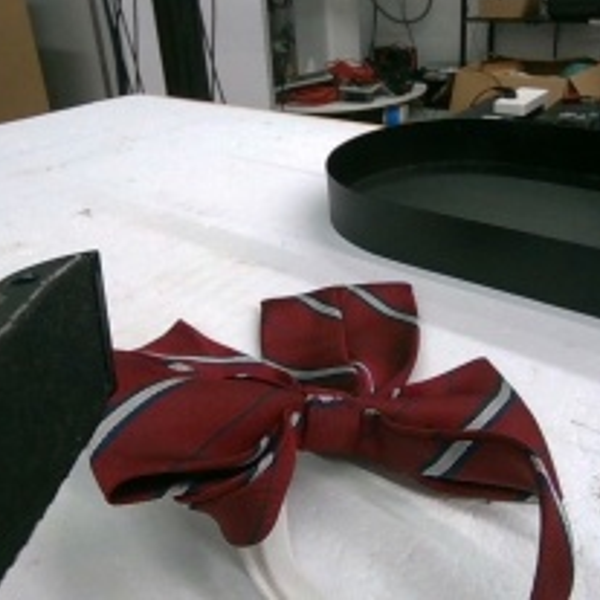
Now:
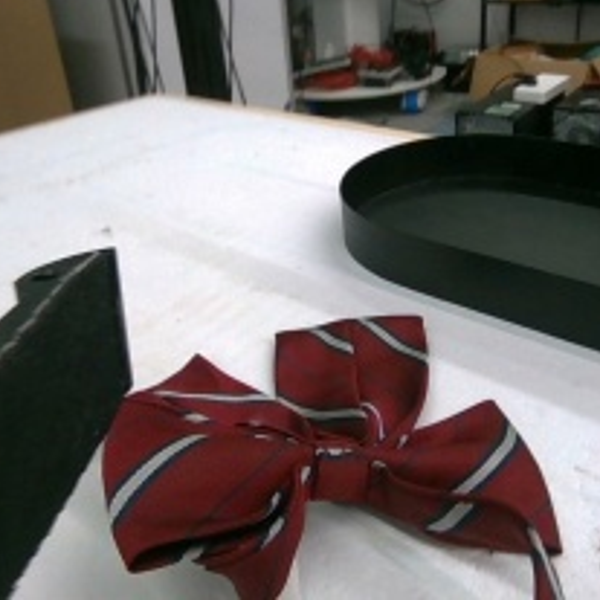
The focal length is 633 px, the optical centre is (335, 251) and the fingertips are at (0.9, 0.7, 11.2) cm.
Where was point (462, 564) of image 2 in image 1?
[459, 513]
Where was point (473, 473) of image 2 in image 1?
[470, 422]
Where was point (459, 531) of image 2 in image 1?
[456, 473]
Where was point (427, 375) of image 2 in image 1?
[418, 337]
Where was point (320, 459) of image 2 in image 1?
[310, 406]
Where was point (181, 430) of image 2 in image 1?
[164, 375]
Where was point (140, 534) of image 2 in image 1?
[120, 466]
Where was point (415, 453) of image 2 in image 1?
[409, 403]
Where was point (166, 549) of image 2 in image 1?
[147, 481]
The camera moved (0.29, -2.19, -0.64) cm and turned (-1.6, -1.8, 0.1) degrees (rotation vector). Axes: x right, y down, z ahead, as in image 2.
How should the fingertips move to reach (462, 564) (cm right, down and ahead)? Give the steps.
Match in image 1: (459, 513)
Lens distortion: small
Corrected for the turn = (459, 513) rotated by (1.6, 1.8, -0.1) degrees = (479, 494)
Parallax in y = 494 - 564 = -70 px
Pixels from centre = 494 - 251 = 243 px
Depth = (focal length · move down - pixels from centre · move ahead) / parallax = (633 · (-2.19) - 243 · (-0.64)) / (-70) = (-1386.27 - (-155.52)) / (-70) = -1230.75 / (-70) = 17.6 cm
Right of the camera = (x - centre x) · depth / focal length = (462 - 335) · 17.6 / 633 = 3.5 cm
Down from the camera = (y - centre y) · depth / focal length = (564 - 251) · 17.6 / 633 = 8.7 cm
From the fingertips = (right, down, depth) - fingertips = (3.5, 8.7, 17.6) - (0.9, 0.7, 11.2) = (2.6, 8.0, 6.4) cm
Would closing now pinch that exact spot? no
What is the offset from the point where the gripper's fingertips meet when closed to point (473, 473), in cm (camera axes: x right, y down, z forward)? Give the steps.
Match in image 1: (470, 422)
Lens distortion: small
Corrected for the turn = (470, 422) rotated by (1.6, 1.8, -0.1) degrees = (490, 404)
Parallax in y = 404 - 473 = -69 px
Pixels from centre = 404 - 251 = 153 px
Depth = (focal length · move down - pixels from centre · move ahead) / parallax = (633 · (-2.19) - 153 · (-0.64)) / (-69) = (-1386.27 - (-97.92)) / (-69) = -1288.35 / (-69) = 18.7 cm
Right of the camera = (x - centre x) · depth / focal length = (473 - 335) · 18.7 / 633 = 4.1 cm
Down from the camera = (y - centre y) · depth / focal length = (473 - 251) · 18.7 / 633 = 6.6 cm
From the fingertips = (right, down, depth) - fingertips = (4.1, 6.6, 18.7) - (0.9, 0.7, 11.2) = (3.2, 5.9, 7.5) cm
Would closing now pinch that exact spot? no
